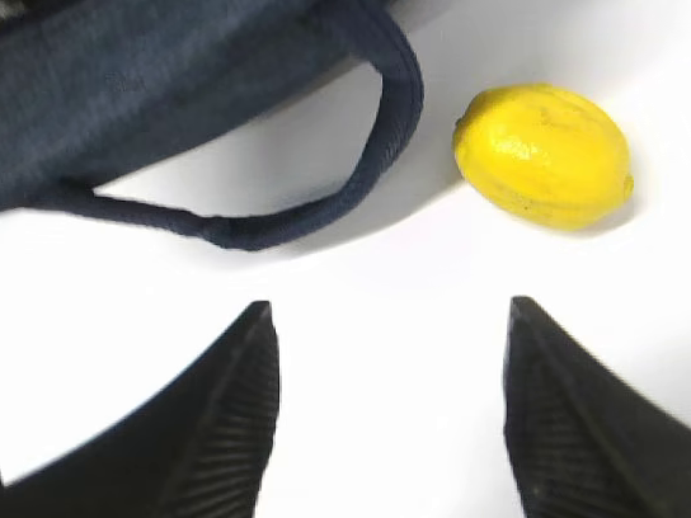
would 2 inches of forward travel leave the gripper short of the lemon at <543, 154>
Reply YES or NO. YES.
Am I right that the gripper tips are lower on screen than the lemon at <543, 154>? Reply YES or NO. YES.
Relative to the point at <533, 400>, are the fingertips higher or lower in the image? Higher.
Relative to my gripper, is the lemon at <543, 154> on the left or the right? right
